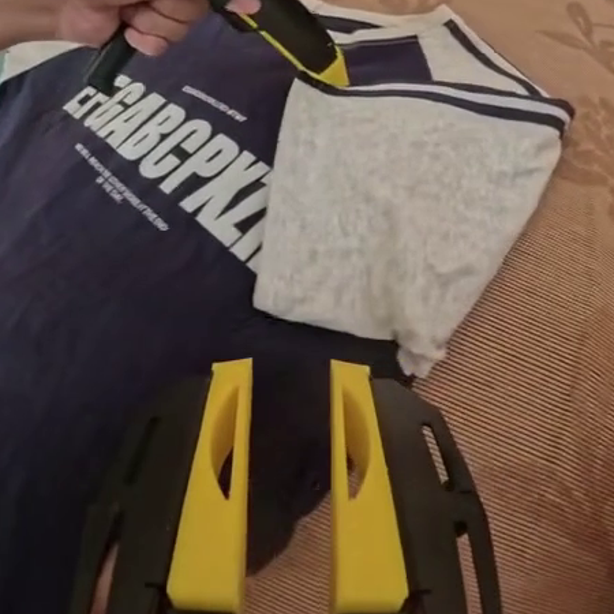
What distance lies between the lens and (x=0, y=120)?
0.319 meters

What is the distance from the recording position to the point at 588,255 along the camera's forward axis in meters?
0.225

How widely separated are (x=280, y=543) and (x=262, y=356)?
0.338 ft

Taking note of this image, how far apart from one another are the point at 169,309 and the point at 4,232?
18.1 cm

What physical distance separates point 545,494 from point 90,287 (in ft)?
1.017

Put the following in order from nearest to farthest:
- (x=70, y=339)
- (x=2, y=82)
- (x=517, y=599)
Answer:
(x=517, y=599), (x=70, y=339), (x=2, y=82)

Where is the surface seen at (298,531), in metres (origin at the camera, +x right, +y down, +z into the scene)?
(-0.004, 0.117, 0.180)

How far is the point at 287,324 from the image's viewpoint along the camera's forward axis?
21.8 cm

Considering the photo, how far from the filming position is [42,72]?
0.337 m

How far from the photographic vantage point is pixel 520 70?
11.35 inches

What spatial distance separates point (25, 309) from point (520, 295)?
331 mm

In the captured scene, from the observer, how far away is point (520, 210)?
220mm

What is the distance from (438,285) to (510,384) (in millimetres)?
70

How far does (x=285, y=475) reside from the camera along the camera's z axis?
0.189 meters

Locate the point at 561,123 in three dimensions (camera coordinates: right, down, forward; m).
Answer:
(0.190, -0.144, 0.242)

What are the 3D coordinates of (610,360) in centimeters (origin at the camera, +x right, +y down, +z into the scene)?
(19.3, 2.5, 20.0)

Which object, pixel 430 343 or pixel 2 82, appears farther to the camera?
pixel 2 82

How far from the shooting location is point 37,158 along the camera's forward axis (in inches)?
11.25

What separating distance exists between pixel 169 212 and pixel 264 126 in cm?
9.5

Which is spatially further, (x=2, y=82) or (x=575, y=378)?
(x=2, y=82)

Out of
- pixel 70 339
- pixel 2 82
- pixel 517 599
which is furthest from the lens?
pixel 2 82

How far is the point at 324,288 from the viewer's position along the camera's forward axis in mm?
218
